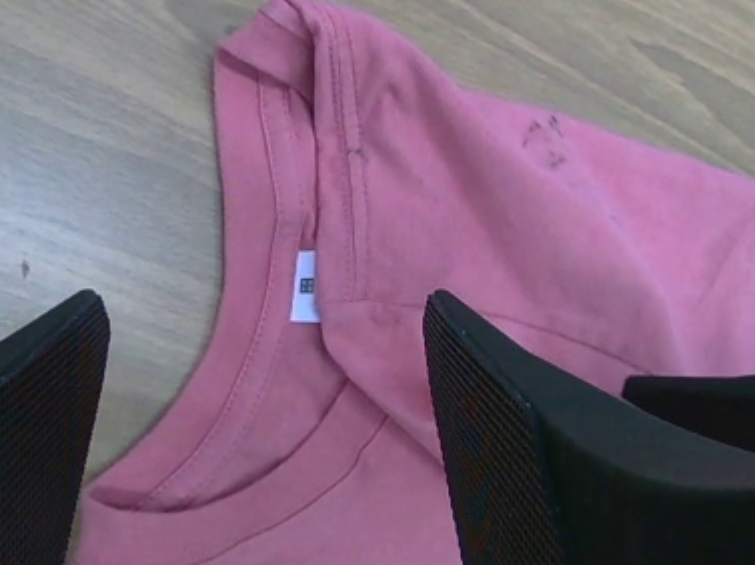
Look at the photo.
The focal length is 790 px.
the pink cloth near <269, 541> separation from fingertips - 149 millimetres.
